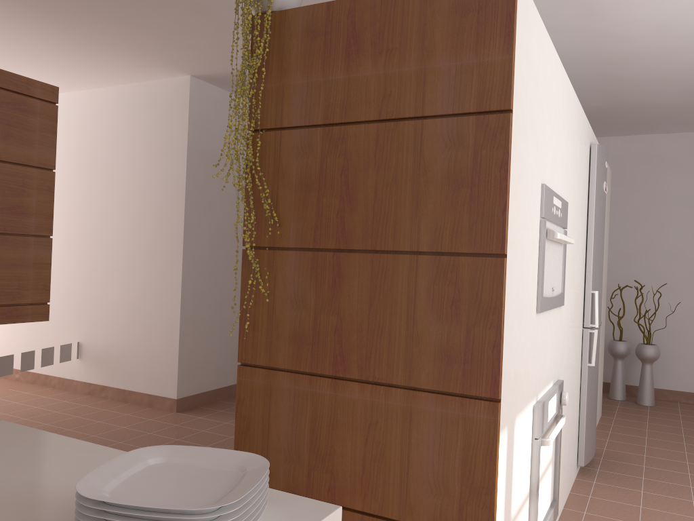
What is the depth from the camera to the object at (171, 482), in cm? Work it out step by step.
Edge pixels: (80, 480), (265, 483)
True size across the line of sight ≈ 25.1 cm
Size in the image = √((265 − 80)² + (483 − 480)²) = 185 px
Focal length ≈ 600 px
Depth = focal length × true size / size in the image = 600 × 25.1 / 185 = 81.4 cm
